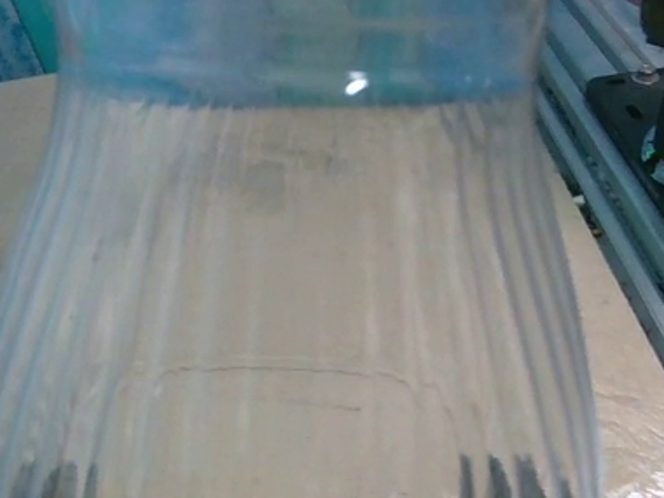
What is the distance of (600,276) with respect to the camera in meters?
0.341

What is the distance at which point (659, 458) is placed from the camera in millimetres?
271

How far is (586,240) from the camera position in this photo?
0.361 meters

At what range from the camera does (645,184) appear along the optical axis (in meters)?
0.381

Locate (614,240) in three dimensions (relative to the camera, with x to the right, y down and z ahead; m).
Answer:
(0.148, -0.005, 0.374)

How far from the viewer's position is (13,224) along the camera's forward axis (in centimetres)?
42.1

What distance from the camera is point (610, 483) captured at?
10.47 inches

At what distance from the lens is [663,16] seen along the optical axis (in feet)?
1.012

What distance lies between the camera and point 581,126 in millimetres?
439

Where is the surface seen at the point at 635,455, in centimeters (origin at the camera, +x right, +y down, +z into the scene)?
(11.7, 8.0, 27.3)

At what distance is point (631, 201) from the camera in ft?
1.244
